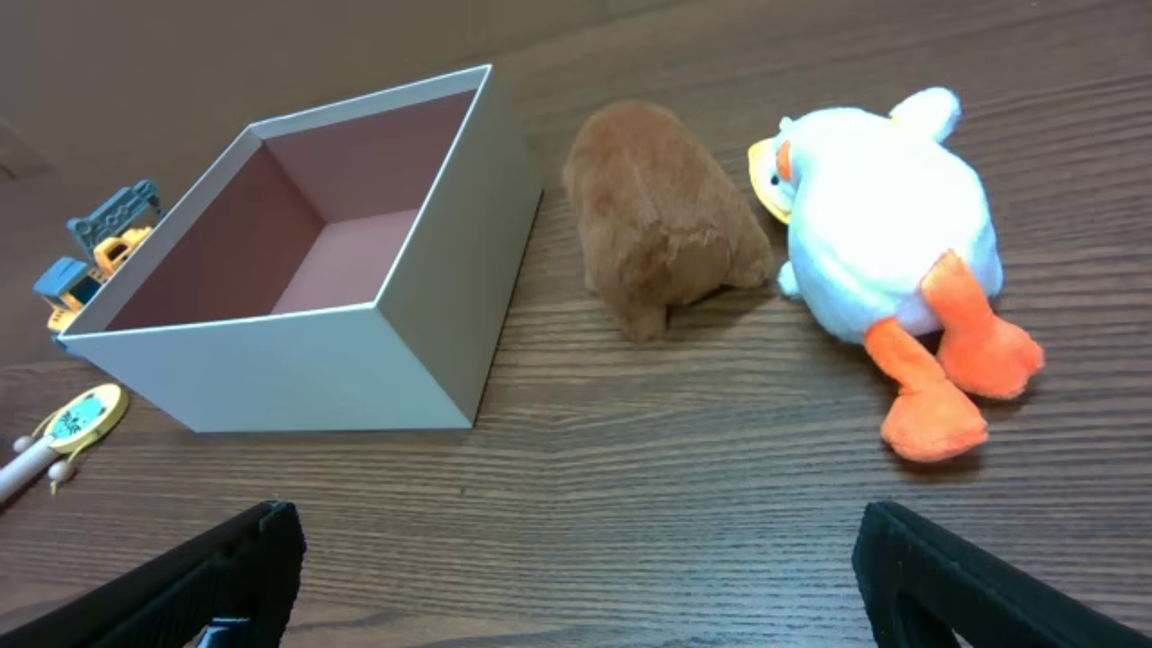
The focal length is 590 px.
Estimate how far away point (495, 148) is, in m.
0.333
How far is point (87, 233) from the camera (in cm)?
41.4
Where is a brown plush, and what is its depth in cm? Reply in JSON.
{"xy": [674, 242], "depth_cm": 24.4}
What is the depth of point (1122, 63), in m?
0.316
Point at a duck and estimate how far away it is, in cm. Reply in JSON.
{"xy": [873, 195], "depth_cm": 21.6}
